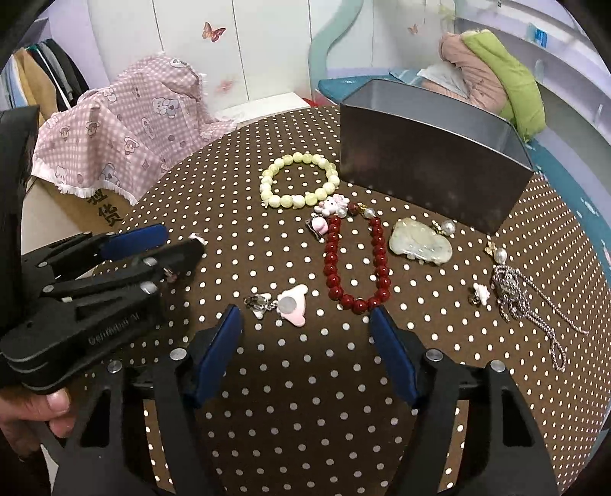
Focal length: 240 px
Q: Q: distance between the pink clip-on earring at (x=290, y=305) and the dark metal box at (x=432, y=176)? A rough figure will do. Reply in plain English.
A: Between the pink clip-on earring at (x=290, y=305) and the dark metal box at (x=432, y=176), the distance is 13 cm.
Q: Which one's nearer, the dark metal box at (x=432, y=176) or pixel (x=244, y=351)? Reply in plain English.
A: Comparing how far the dark metal box at (x=432, y=176) and pixel (x=244, y=351) are from the camera, the nearer is pixel (x=244, y=351).
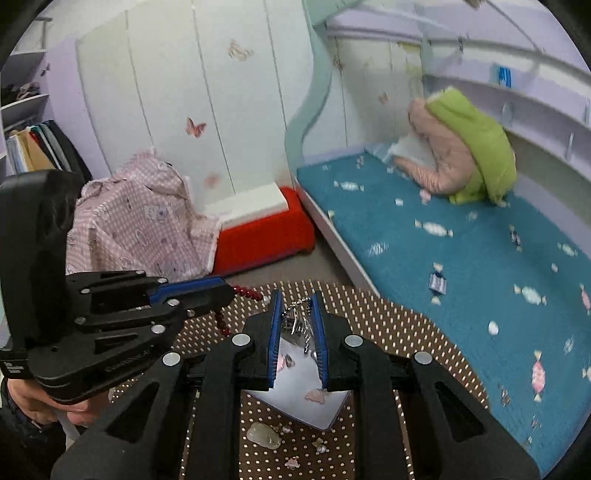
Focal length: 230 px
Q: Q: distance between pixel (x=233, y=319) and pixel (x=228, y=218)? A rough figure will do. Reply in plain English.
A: Between pixel (x=233, y=319) and pixel (x=228, y=218), the distance is 92 cm.
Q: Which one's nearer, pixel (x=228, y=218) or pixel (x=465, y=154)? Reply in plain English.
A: Comparing how far pixel (x=228, y=218) and pixel (x=465, y=154) are from the camera, the nearer is pixel (x=465, y=154).
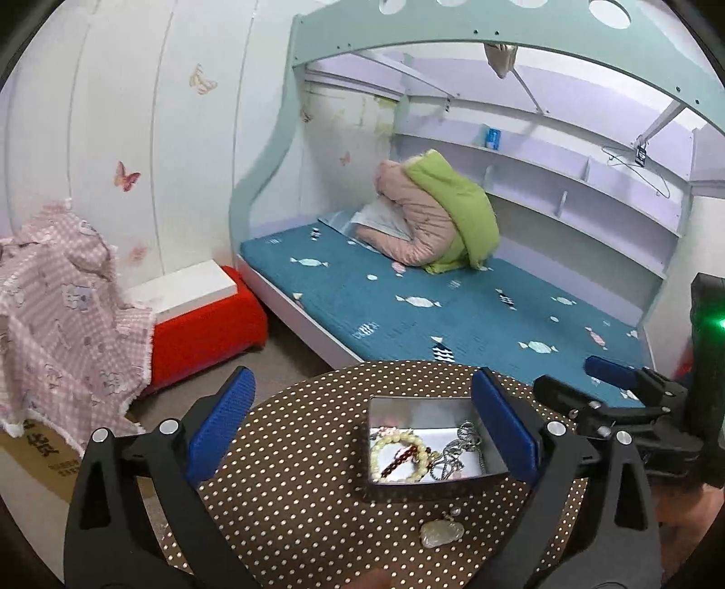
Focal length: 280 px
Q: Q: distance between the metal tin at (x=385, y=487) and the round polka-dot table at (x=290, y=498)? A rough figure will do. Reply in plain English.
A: Between the metal tin at (x=385, y=487) and the round polka-dot table at (x=290, y=498), the distance is 10 cm.
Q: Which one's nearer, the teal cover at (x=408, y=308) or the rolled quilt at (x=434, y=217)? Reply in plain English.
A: Comparing how far the teal cover at (x=408, y=308) and the rolled quilt at (x=434, y=217) are from the camera, the nearer is the teal cover.
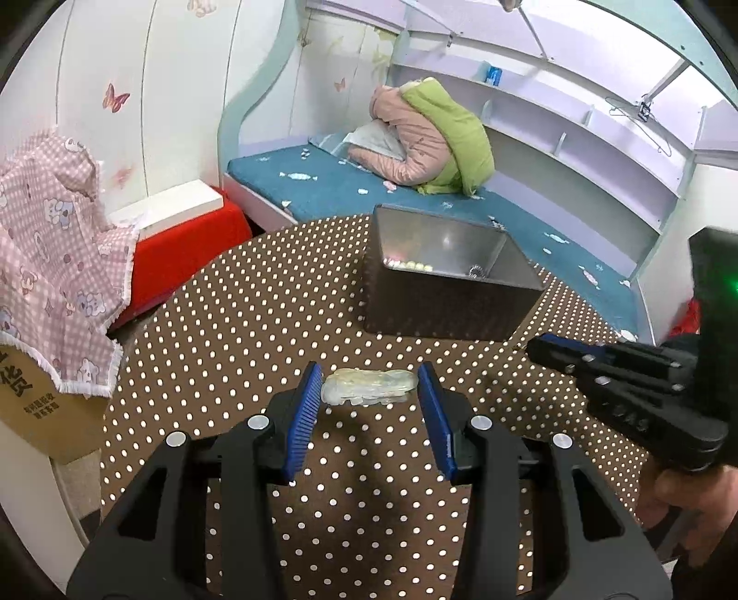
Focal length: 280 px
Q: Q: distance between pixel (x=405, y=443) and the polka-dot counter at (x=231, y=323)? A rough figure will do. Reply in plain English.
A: Between pixel (x=405, y=443) and the polka-dot counter at (x=231, y=323), the distance is 16 cm.
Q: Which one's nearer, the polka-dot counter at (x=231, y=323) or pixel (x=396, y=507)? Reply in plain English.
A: Comparing how far the polka-dot counter at (x=231, y=323) and pixel (x=396, y=507) are from the camera, the nearer is pixel (x=396, y=507).
